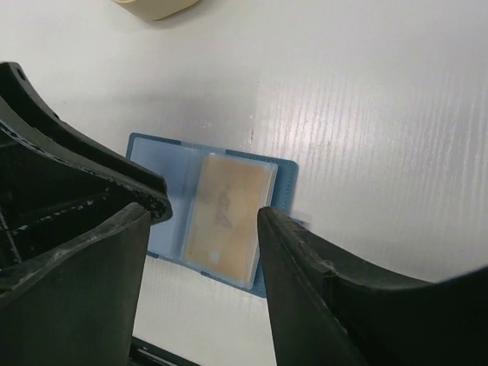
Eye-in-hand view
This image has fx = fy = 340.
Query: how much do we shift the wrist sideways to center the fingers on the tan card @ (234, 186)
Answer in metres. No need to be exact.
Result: right by 0.02
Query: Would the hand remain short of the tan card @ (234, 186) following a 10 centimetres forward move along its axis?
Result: no
